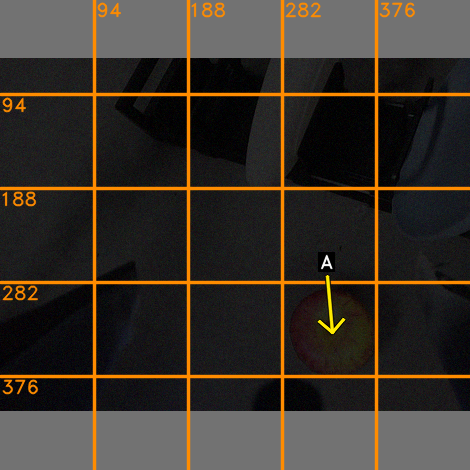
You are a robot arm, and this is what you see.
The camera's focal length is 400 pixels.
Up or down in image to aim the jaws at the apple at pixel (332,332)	down
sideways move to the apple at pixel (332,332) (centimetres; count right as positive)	4.2
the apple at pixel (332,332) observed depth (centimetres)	32.6
